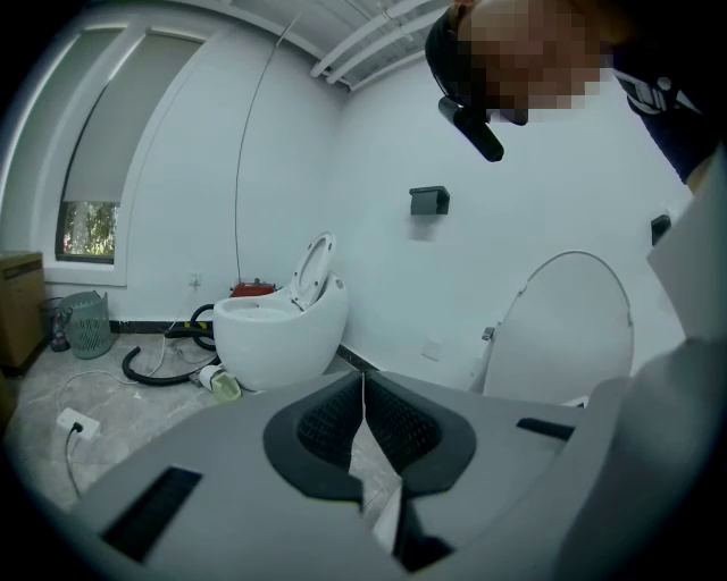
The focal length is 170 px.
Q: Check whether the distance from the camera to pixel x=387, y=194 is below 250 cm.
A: yes
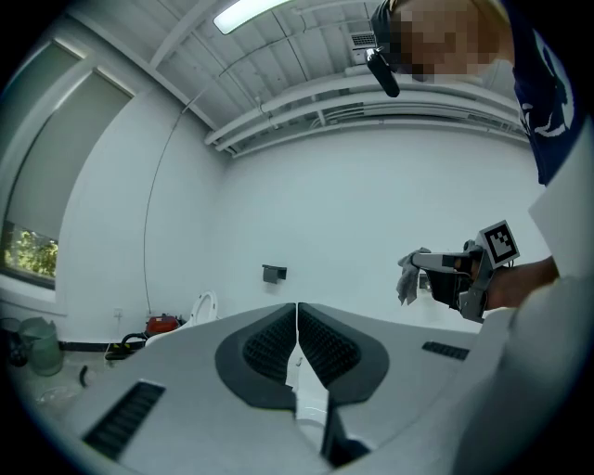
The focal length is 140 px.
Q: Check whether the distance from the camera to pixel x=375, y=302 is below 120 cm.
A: yes
